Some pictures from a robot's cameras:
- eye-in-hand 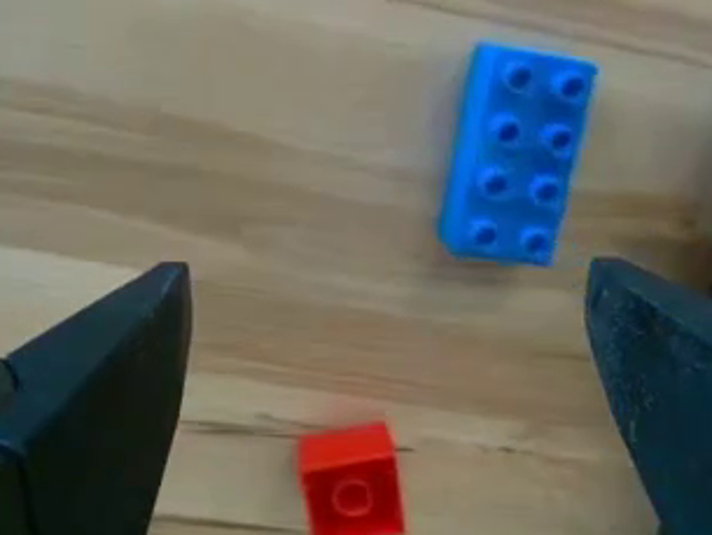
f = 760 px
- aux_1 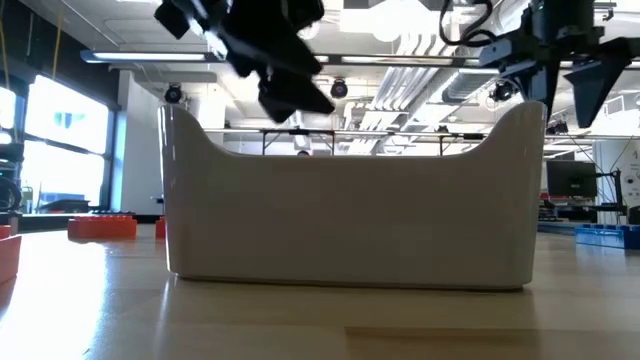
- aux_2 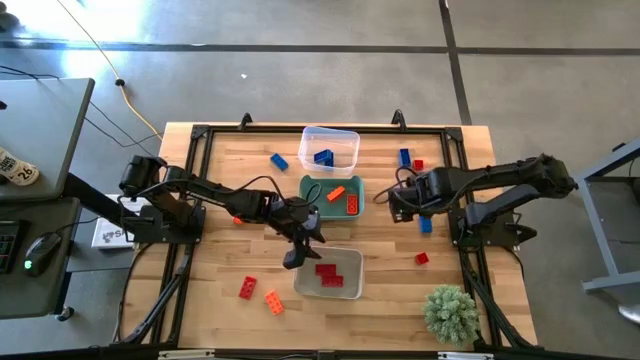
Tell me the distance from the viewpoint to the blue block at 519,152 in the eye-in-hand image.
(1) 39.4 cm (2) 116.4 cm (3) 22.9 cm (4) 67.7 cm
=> 3
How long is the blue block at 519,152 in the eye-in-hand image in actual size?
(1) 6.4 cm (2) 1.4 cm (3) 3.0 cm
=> 1
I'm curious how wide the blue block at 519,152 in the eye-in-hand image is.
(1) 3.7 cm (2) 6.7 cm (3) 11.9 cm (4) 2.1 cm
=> 1
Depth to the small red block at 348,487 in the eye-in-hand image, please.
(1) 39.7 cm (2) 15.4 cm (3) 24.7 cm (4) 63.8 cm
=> 3
